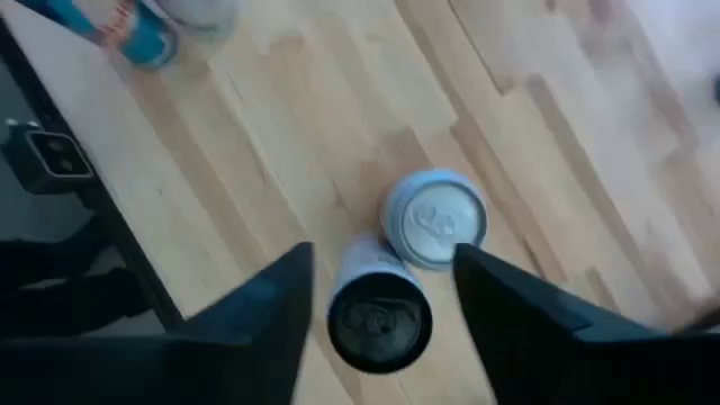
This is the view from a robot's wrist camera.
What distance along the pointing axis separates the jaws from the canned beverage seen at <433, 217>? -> 11 centimetres
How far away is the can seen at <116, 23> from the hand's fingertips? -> 27 centimetres
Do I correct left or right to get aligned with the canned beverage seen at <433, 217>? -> right
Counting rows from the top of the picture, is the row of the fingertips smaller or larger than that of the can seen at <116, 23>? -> larger
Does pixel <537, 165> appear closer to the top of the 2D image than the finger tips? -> yes
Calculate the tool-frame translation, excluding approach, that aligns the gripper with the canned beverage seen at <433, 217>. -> 3 centimetres to the right, 3 centimetres down
